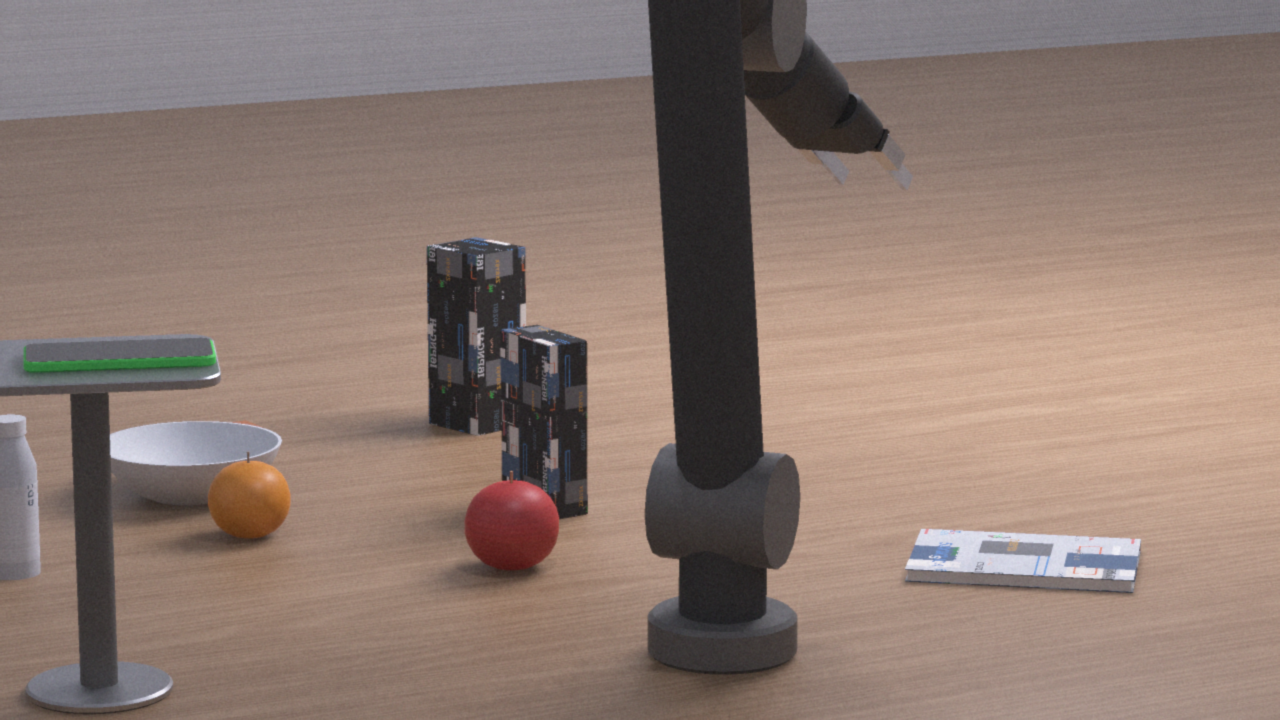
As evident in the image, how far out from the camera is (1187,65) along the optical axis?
622.2cm

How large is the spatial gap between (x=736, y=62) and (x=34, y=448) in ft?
3.690

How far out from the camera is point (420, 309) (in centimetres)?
420.2

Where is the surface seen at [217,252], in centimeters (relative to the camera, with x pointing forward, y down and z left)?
(454.7, -13.6, 53.6)

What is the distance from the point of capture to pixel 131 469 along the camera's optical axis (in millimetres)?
3293

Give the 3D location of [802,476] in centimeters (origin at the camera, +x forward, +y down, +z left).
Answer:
(343.8, 11.2, -15.6)

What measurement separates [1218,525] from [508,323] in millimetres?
763

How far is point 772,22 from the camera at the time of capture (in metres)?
2.934

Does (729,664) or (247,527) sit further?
(247,527)

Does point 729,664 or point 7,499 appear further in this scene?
point 7,499

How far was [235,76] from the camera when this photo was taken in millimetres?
5771

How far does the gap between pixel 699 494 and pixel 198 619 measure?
45.6cm

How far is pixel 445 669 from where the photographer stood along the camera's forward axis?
2.841 meters

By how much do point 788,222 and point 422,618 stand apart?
1857 millimetres

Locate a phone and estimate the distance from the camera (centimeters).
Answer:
(118, 355), 270.1 centimeters

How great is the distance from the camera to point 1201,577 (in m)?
3.097

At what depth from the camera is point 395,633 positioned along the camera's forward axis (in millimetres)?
2936

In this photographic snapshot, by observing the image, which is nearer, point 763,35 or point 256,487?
point 763,35
